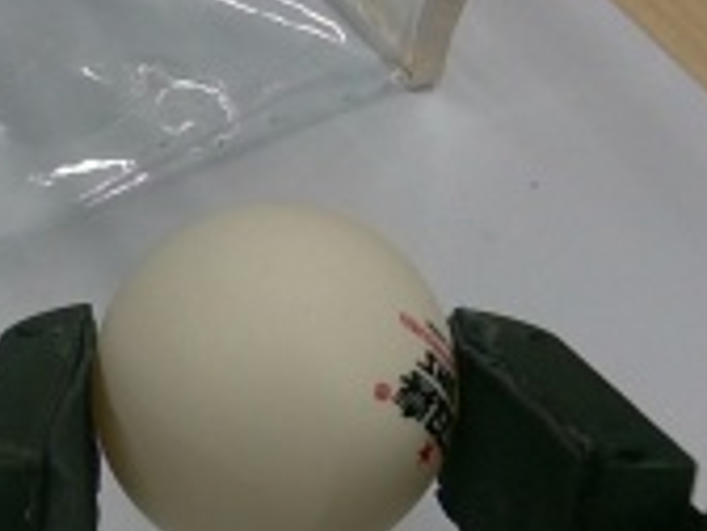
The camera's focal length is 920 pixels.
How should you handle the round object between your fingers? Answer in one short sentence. Hold it with gentle, even pressure so it doesn't dent or slip.
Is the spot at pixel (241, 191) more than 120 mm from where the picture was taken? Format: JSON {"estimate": true}
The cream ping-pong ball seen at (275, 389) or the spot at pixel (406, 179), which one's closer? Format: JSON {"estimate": "cream ping-pong ball seen at (275, 389)"}
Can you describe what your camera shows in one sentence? A cream ball with red and black printing sits between two dark gripper fingers above a pale surface, with clear, shiny plastic behind it.
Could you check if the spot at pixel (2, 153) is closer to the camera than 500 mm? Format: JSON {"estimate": true}
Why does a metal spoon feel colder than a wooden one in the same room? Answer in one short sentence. Metal conducts heat away from the skin faster than wood does.
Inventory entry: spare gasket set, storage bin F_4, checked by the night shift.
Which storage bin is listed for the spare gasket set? Bin F_4
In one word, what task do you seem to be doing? Grasping
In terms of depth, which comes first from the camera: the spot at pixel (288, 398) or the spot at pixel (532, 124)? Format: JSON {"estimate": "spot at pixel (288, 398)"}
